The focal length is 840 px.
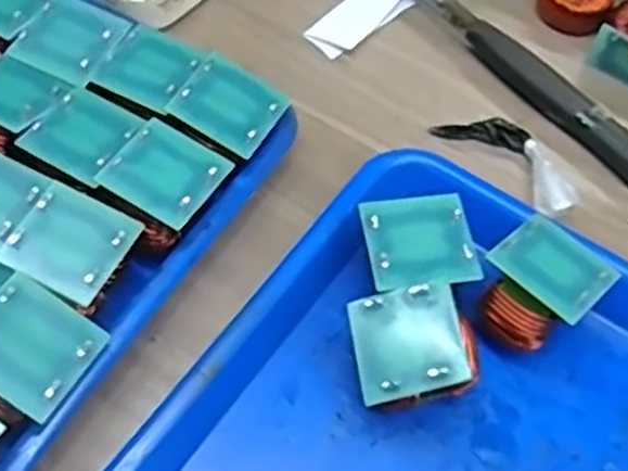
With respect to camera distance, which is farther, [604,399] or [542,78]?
[542,78]

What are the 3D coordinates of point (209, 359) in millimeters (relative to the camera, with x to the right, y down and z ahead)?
(-44, 52, 352)

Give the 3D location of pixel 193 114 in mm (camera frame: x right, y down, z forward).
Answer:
(-58, -59, 405)

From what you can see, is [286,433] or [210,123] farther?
[210,123]

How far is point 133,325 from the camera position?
0.363 metres

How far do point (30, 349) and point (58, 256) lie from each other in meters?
0.044

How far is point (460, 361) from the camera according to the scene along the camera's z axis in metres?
0.334

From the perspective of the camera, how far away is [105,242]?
1.183ft

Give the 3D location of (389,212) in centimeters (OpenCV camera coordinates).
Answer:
(3.4, -1.1, 37.8)

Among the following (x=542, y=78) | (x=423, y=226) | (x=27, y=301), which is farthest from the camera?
(x=542, y=78)

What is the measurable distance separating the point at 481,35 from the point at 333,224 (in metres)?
0.177

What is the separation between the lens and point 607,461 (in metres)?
0.370

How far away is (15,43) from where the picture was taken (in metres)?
0.428

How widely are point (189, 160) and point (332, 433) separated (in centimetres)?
14.1

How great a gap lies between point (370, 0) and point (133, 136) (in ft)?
0.671

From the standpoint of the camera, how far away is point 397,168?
0.417 metres

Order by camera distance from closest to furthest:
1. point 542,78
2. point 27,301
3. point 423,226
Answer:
1. point 27,301
2. point 423,226
3. point 542,78

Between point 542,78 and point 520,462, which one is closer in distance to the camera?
point 520,462

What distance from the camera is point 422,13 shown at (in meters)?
0.523

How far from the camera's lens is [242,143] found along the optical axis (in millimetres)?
405

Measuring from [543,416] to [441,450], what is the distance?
0.168 feet

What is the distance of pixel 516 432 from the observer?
37.5 cm

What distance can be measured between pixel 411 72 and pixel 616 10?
0.130 meters
